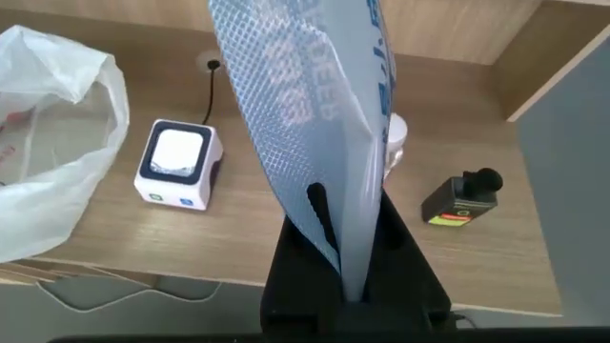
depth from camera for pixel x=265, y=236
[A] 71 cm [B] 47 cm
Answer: B
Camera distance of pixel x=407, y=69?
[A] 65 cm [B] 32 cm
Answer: A
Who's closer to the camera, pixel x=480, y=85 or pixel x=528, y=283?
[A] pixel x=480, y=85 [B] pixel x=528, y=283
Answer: B
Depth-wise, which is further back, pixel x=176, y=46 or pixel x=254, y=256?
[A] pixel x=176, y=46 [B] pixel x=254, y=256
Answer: A
